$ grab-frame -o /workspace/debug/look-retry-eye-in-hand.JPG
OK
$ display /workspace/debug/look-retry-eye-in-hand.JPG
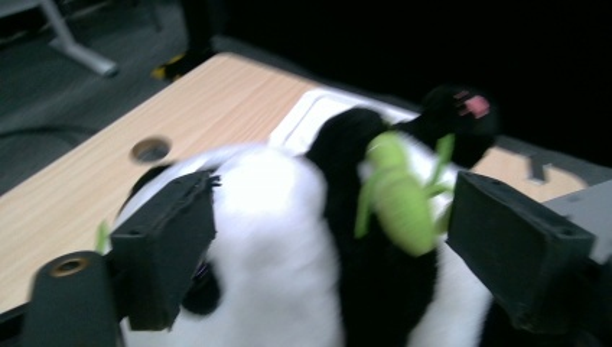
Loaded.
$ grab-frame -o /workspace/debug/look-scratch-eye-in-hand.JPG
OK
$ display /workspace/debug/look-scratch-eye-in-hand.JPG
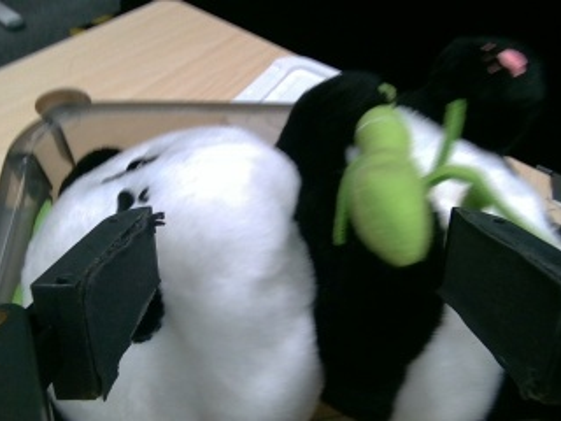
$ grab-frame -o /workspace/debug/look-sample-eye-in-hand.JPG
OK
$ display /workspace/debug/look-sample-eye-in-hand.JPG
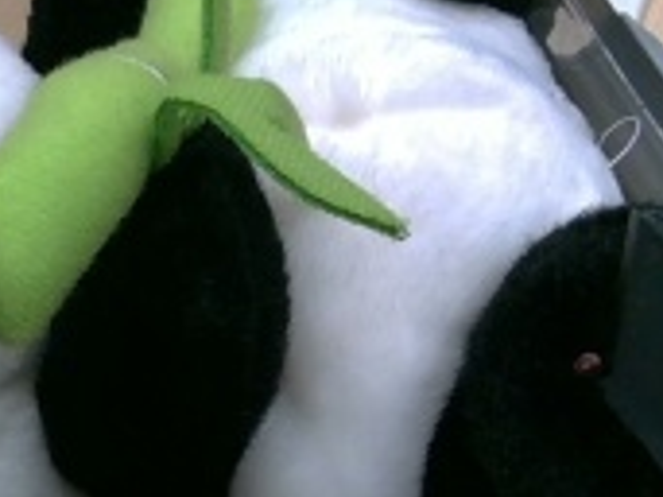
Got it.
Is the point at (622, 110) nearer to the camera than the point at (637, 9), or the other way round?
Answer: point at (622, 110)
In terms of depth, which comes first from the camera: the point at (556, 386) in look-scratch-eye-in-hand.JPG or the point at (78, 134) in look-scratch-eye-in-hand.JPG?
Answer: point at (556, 386) in look-scratch-eye-in-hand.JPG
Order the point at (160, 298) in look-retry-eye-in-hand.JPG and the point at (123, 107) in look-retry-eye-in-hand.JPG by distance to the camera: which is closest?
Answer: point at (160, 298) in look-retry-eye-in-hand.JPG
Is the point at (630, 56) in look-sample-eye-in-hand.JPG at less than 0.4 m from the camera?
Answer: Yes.
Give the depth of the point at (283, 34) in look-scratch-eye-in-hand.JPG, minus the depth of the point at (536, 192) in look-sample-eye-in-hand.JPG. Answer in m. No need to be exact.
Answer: 0.9
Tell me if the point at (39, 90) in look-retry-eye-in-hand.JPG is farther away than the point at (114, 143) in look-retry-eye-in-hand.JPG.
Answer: Yes.
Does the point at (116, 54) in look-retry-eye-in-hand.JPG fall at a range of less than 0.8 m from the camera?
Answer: No.
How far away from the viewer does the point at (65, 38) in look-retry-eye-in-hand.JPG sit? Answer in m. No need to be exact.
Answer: 1.6
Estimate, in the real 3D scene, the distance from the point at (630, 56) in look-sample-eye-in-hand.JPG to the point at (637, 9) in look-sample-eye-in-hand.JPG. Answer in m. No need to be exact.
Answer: 0.2
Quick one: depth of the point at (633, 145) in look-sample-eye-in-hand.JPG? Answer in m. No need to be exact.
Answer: 0.2
